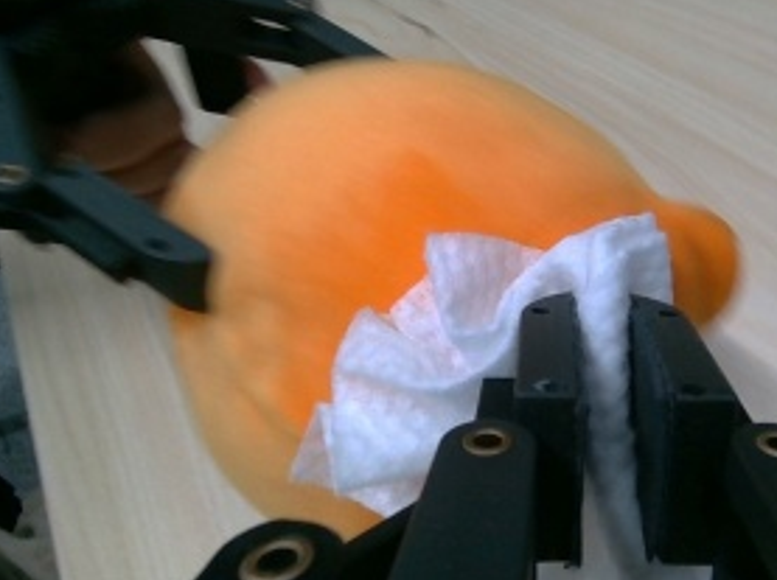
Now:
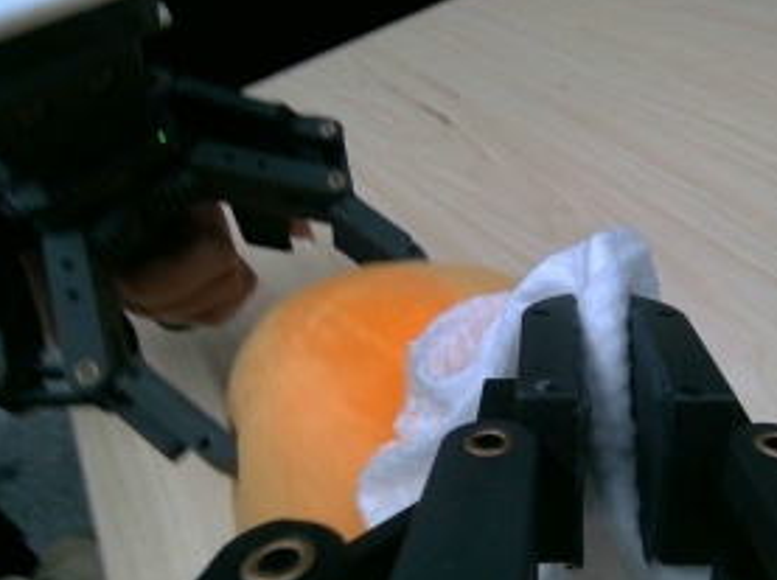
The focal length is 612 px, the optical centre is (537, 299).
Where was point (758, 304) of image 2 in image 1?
out of view
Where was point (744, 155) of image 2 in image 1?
[766, 56]
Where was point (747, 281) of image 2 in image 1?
[770, 196]
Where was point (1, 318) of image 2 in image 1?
out of view
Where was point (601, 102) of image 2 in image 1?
[602, 4]
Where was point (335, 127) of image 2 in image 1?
moved
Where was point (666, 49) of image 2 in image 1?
out of view
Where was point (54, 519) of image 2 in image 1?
hidden
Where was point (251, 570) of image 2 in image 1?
on the gripper
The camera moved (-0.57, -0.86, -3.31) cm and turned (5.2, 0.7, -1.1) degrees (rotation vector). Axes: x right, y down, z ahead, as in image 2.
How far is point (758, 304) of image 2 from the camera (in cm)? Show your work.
In image 1: out of view, so can't triangulate
Estimated depth ≈ 26.7 cm
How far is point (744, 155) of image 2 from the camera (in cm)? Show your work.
In image 1: (766, 56)
Lens distortion: small
Without the rotation = (766, 56) rotated by (-5.2, -0.7, 1.1) degrees = (755, 123)
Disparity in y = 123 - 155 = -32 px
Pixels from centre = 123 - 299 = -176 px
Depth = (focal length · move down - pixels from centre · move ahead) / disparity = (612 · (-0.86) - (-176) · (-3.31)) / (-32) = (-526.32 - 582.56) / (-32) = -1108.88 / (-32) = 34.7 cm
